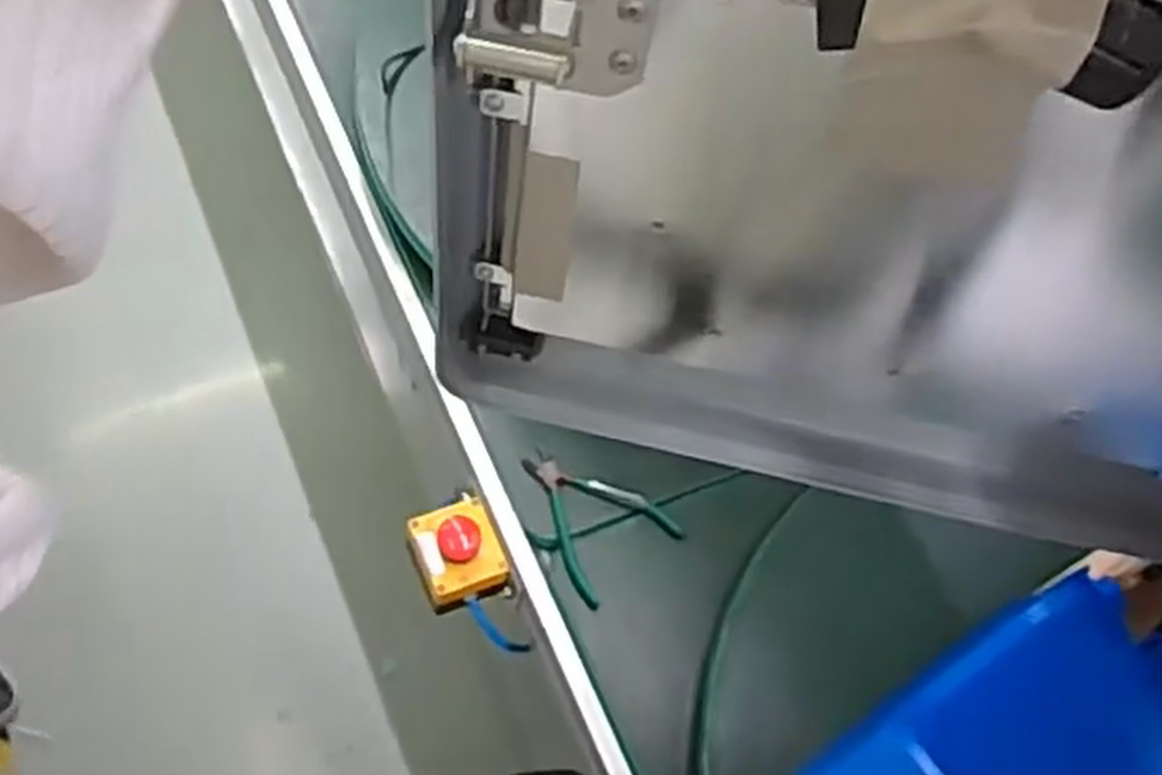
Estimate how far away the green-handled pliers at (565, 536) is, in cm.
98.5
